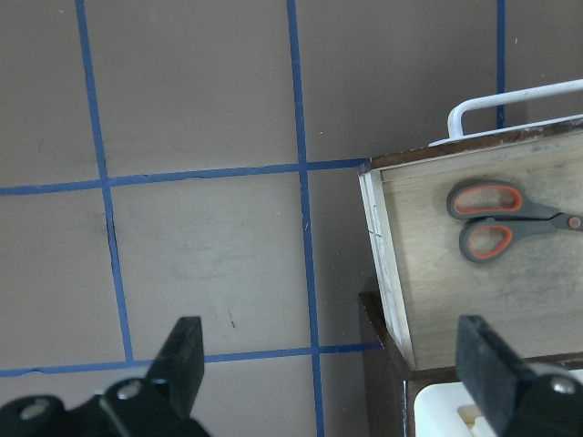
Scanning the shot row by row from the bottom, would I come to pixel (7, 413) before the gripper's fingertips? Yes.
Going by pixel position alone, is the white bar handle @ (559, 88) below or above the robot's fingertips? Above.
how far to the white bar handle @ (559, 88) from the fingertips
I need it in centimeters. About 33.7 centimeters.
